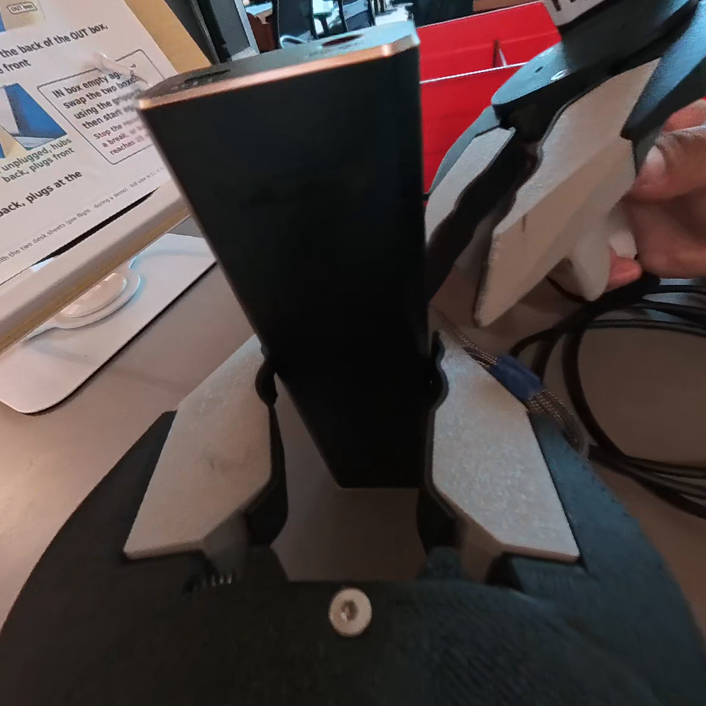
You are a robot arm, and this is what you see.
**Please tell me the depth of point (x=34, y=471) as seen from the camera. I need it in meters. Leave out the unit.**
0.225

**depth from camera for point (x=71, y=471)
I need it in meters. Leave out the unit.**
0.220

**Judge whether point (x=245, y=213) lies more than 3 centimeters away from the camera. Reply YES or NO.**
YES.

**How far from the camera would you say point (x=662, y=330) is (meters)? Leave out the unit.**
0.206

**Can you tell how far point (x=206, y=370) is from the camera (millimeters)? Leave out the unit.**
259

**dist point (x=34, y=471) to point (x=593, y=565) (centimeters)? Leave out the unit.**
29.9

